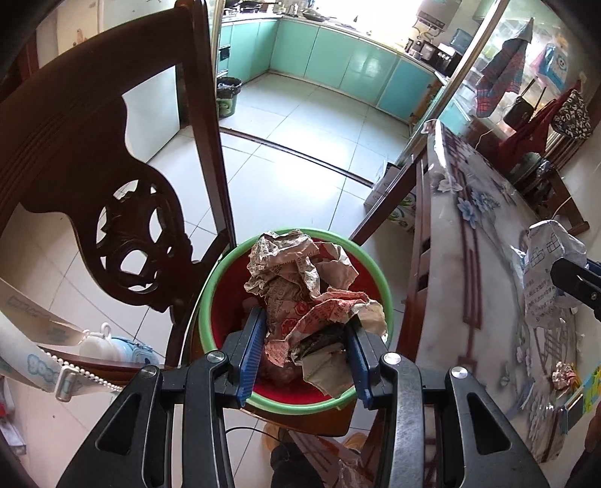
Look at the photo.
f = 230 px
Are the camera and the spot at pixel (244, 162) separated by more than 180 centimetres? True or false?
false
